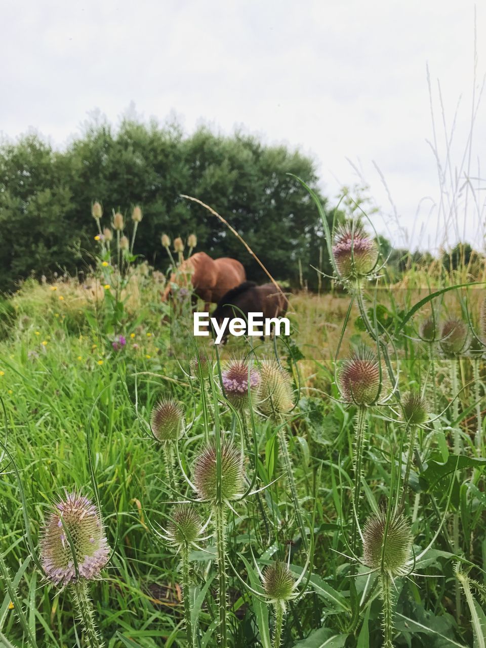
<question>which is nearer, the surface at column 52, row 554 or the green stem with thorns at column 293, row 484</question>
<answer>The surface at column 52, row 554.</answer>
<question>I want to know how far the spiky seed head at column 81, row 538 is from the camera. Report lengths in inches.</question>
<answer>Approx. 22.8 in.</answer>
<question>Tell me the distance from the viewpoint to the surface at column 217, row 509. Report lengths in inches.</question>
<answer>Approx. 22.4 in.</answer>
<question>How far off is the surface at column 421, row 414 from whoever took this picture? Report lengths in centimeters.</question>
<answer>Approx. 72.1 cm.</answer>
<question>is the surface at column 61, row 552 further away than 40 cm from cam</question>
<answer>Yes.</answer>
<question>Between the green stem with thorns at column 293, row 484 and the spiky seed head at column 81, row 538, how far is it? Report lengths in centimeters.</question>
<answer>Approx. 19.3 cm.</answer>
